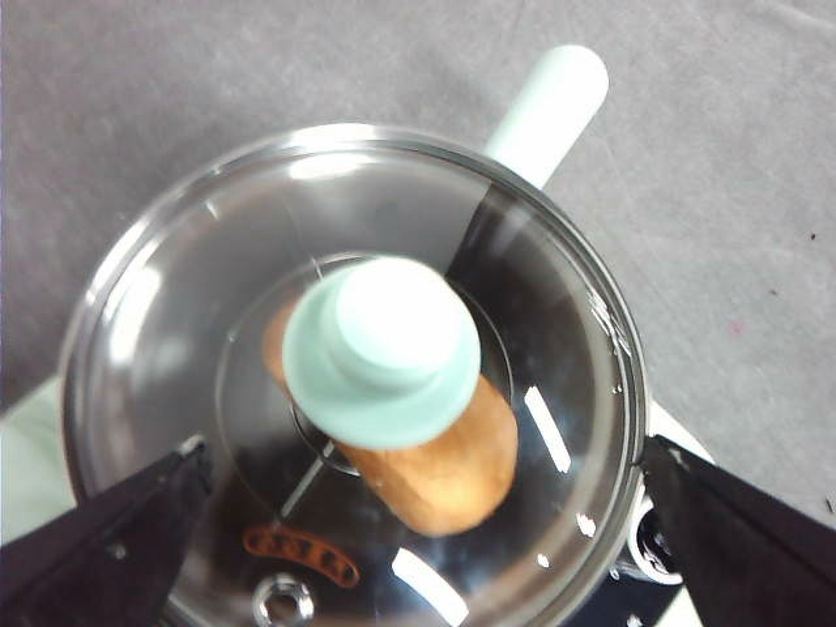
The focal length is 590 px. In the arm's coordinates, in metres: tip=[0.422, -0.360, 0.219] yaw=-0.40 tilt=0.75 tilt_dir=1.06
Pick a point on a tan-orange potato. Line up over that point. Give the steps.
Tan-orange potato: pixel (444, 457)
Going straight down, the gripper lands at: (415, 482)
Error right in the image ≈ 0.008 m
Error up in the image ≈ 0.006 m
Image right, in the arm's axes = (cos(yaw), sin(yaw)) = (cos(-0.40), sin(-0.40)) = (0.921, -0.389)
Image up, in the arm's axes = (-sin(yaw), cos(yaw)) = (0.389, 0.921)
Move = error right * image right + error up * image up = 0.008 * (0.921, -0.389) + 0.006 * (0.389, 0.921) = (0.010, 0.002) m
Target = tip + move = (0.422, -0.360) + (0.010, 0.002) = (0.432, -0.358) m
Distance to move = sqrt(0.010^2 + 0.002^2) = 0.010 m
Lined up before the move (within 0.02 m)? 0.010 < 0.02, so yes
